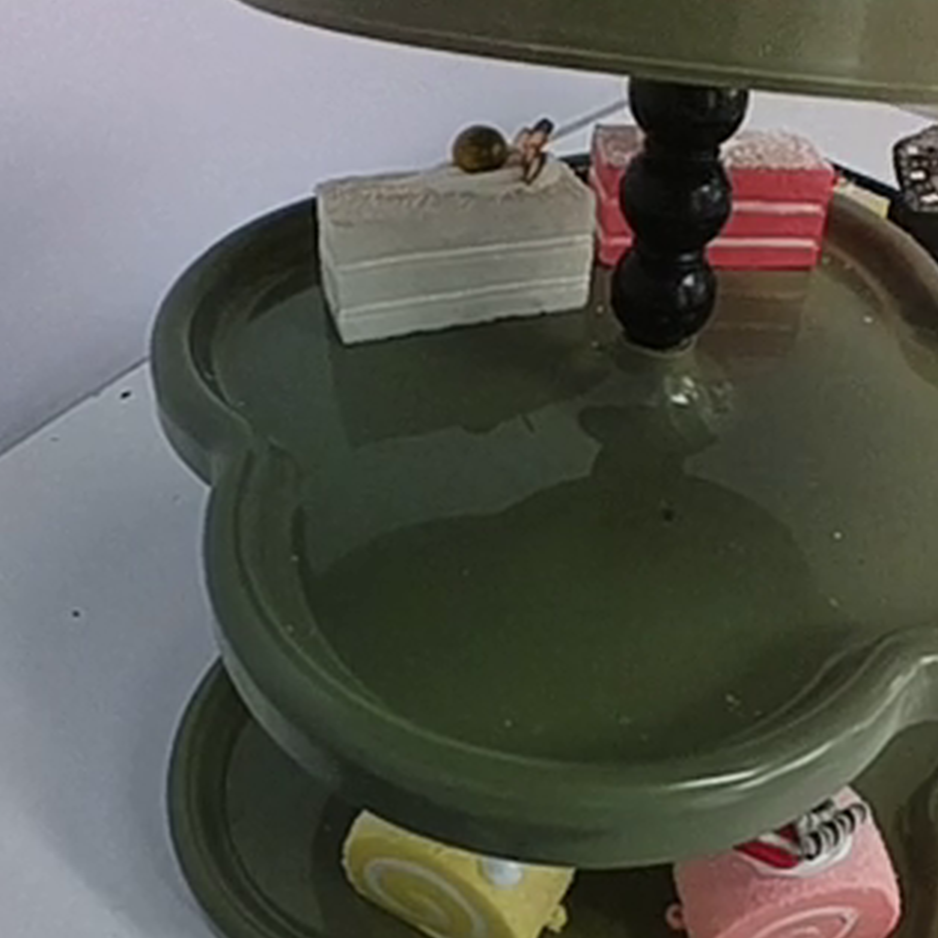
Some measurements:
(1) Pushing the yellow roll at (x=454, y=888) in a straight line until it touches the pink roll at (x=790, y=900): which way does the yellow roll at (x=454, y=888) travel in the camera's view, left or right?
a. right
b. left
Solution: a. right
(2) If you push the pink roll at (x=790, y=900) toward the centre of the photo, on which side of it are you, left or right?
a. left
b. right
Solution: b. right
